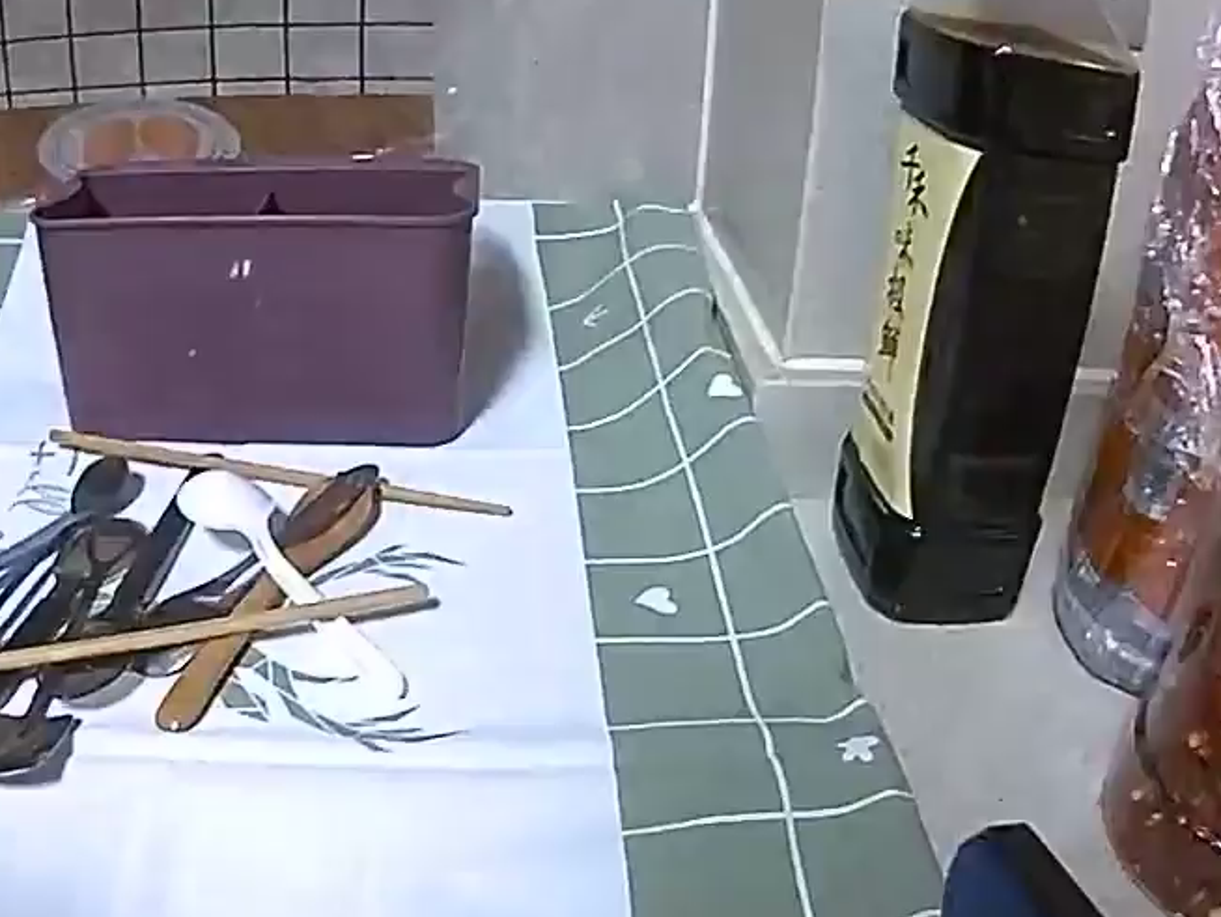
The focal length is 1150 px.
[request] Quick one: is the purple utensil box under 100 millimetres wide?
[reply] No.
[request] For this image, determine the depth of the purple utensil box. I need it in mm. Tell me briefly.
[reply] I'd estimate 461 millimetres.
